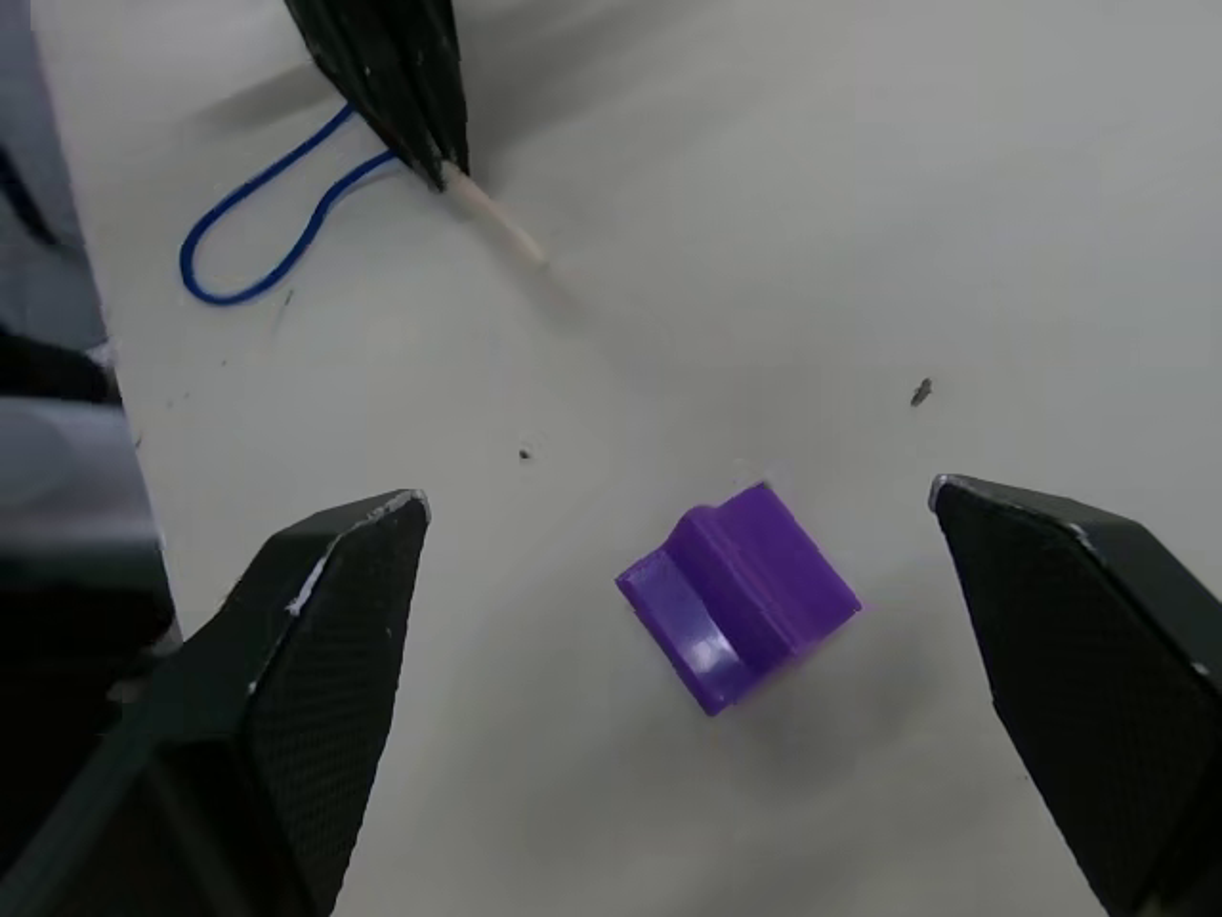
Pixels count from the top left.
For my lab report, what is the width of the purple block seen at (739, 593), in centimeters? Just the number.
3.1

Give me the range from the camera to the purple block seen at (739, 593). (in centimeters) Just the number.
12.0

